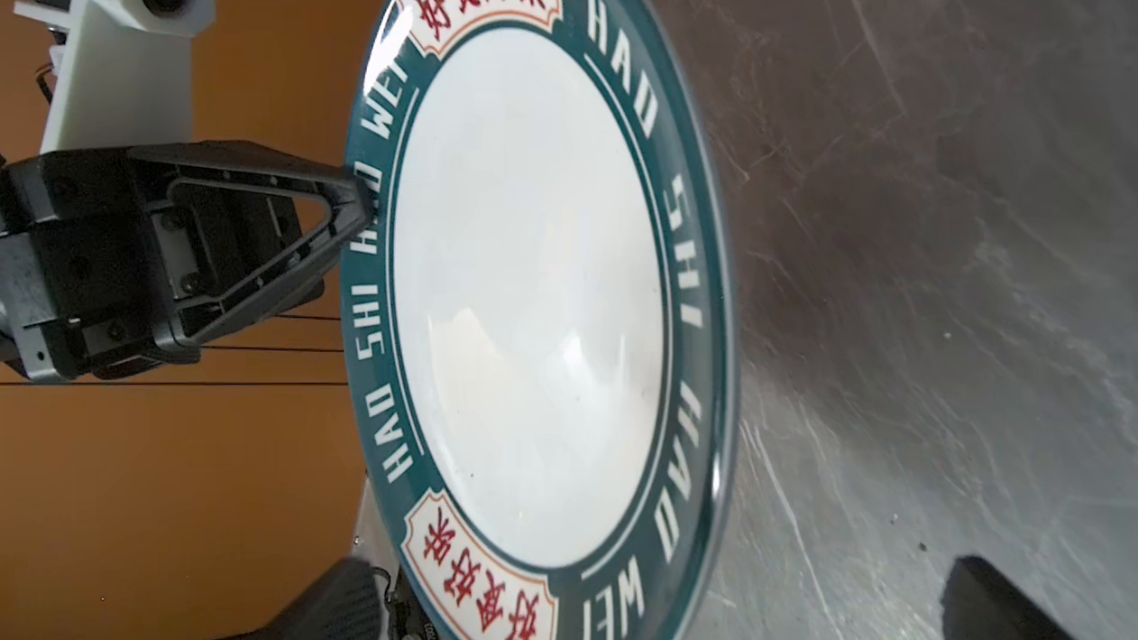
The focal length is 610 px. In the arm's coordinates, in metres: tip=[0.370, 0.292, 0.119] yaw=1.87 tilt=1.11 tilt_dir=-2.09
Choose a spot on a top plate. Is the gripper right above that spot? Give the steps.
Top plate: pixel (536, 278)
Where the gripper would land: (697, 585)
Offset right in the image ≈ -0.060 m
Offset up in the image ≈ 0.056 m
Image right, in the arm's axes = (cos(yaw), sin(yaw)) = (cos(1.87), sin(1.87)) = (-0.295, 0.956)
Image up, in the arm's axes = (-sin(yaw), cos(yaw)) = (-0.956, -0.295)
Move = offset right × image right + offset up × image up = -0.060 × (-0.295, 0.956) + 0.056 × (-0.956, -0.295) = (-0.036, -0.074) m
Target = tip + move = (0.370, 0.292) + (-0.036, -0.074) = (0.334, 0.218) m
Distance to move = √((-0.036)² + (-0.074)²) = 0.082 m
Lined up (within 0.02 m)? 0.082 ≥ 0.02, so no
